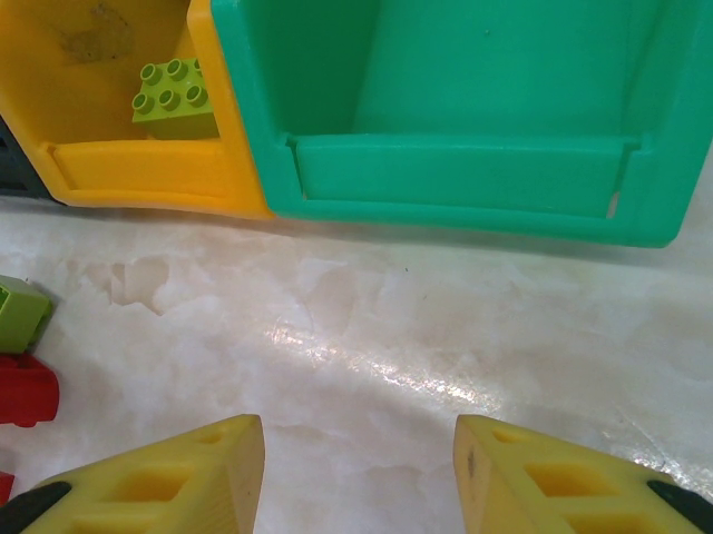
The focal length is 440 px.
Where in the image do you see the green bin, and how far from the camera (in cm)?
(468, 178), 12.3 cm

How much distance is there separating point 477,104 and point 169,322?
6.36 inches

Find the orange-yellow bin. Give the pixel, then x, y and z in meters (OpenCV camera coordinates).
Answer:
[145,178], at (-0.085, -0.038, 0.175)

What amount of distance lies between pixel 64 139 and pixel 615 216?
0.219 metres

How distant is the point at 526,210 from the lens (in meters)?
0.119

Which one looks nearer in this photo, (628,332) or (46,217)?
(628,332)

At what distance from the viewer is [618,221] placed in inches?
4.32

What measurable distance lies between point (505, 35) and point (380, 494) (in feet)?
0.580

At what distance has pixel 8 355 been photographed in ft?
0.720

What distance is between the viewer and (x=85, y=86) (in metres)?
0.206

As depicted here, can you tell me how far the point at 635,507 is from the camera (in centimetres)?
5.8

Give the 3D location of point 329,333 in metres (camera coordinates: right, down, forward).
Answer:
(-0.011, 0.024, 0.169)

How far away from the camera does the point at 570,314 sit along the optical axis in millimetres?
139

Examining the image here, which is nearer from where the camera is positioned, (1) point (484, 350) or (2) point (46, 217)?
(1) point (484, 350)

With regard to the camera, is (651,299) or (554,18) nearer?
(651,299)

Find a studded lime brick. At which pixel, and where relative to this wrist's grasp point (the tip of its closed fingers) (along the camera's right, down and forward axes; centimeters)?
(173, 95), offset (-8.4, -11.6, 10.5)

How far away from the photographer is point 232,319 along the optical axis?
0.187 meters

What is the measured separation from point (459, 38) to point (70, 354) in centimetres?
23.5

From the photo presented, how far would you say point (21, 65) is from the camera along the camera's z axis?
18.3 cm

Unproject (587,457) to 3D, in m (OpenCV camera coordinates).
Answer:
(0.037, 0.030, 0.070)
